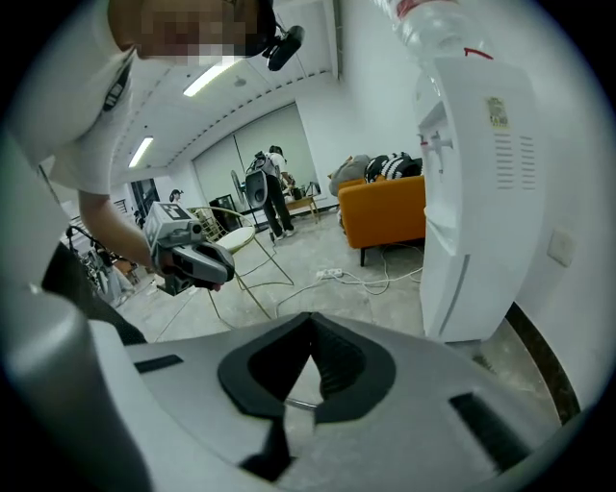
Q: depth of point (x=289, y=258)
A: 56.8 in.
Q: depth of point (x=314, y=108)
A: 93.0 in.
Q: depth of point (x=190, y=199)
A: 146.7 in.
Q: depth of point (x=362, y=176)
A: 87.8 in.
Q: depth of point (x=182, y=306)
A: 42.2 in.
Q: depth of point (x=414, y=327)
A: 18.6 in.
